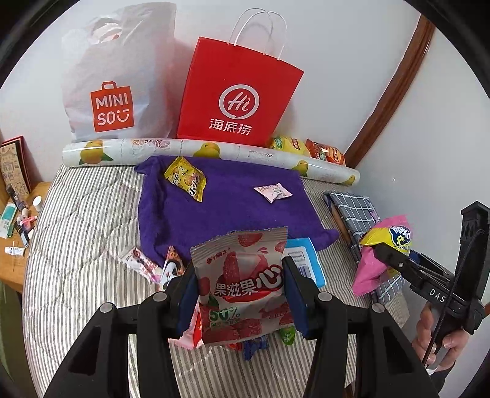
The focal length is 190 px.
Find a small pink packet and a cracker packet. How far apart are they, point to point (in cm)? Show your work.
Small pink packet: pixel (274, 191), depth: about 40.4 cm
Cracker packet: pixel (181, 173), depth: about 31.8 cm
Gap across the image: about 18.1 cm
Depth gap = 40.4 - 31.8 = 8.6 cm
Total distance = sqrt(gap across the image^2 + depth gap^2) = sqrt(18.1^2 + 8.6^2) = 20.0 cm
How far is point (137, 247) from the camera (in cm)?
25.5
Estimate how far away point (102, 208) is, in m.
0.268
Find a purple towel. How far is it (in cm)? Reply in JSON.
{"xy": [171, 217], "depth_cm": 30.2}
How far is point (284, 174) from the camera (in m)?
0.452
